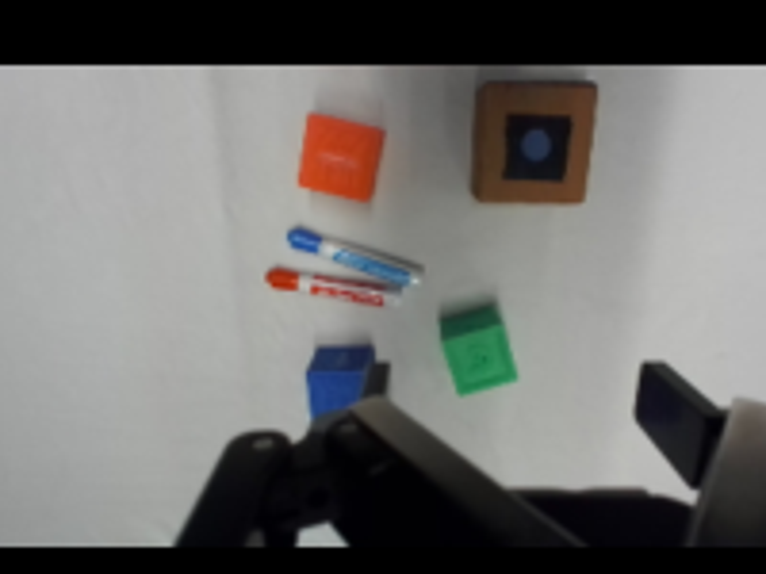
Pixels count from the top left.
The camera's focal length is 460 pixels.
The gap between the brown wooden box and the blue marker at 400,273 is 0.083 m.
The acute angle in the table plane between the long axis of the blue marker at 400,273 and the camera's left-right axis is 18 degrees.
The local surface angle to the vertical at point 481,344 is 86 degrees.
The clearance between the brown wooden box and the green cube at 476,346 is 0.100 m.
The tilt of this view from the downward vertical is 16 degrees.
